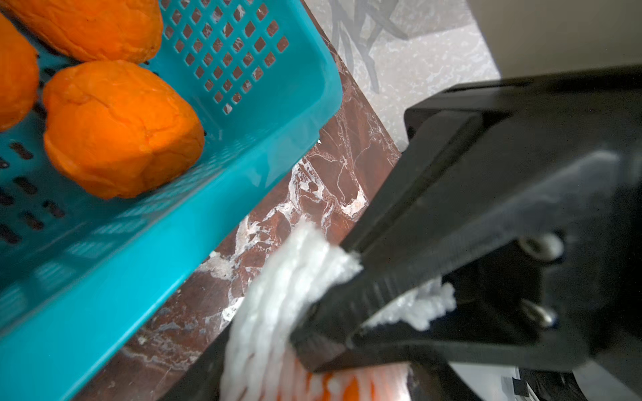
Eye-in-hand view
Please compare the surface at (359, 44) and the surface at (197, 23) and say which is nearer to the camera. the surface at (197, 23)
is the surface at (282, 365) closer than 100 millimeters to the camera yes
What's the depth to the surface at (298, 309) in millimeters? 64 millimeters
How far is the surface at (296, 84) from where the picture was taken in millimeters? 157 millimeters
Find the distance between the surface at (299, 284) and the camera. (in millimeters) 65 millimeters
